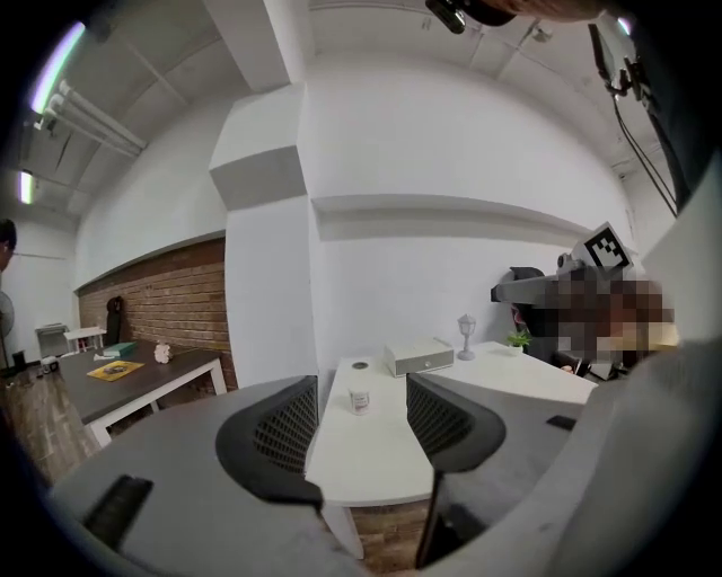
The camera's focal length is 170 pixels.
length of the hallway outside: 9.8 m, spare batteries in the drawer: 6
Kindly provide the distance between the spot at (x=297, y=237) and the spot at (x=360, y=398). Measured in 3D, the distance from the spot at (x=297, y=237) to the spot at (x=360, y=398) is 60.4 cm.
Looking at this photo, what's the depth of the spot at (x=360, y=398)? The spot at (x=360, y=398) appears at a camera distance of 37.3 cm.
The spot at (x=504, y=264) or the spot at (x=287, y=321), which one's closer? Comparing the spot at (x=287, y=321) with the spot at (x=504, y=264), the nearer to the camera is the spot at (x=287, y=321).
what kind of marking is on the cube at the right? a black and white blocky square pattern
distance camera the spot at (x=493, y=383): Measured from the camera, the spot at (x=493, y=383) is 42.4 cm away.
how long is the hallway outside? the hallway outside is 9.8 m long.
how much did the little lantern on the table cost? can't tell from the photo
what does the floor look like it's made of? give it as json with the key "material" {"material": "wood"}
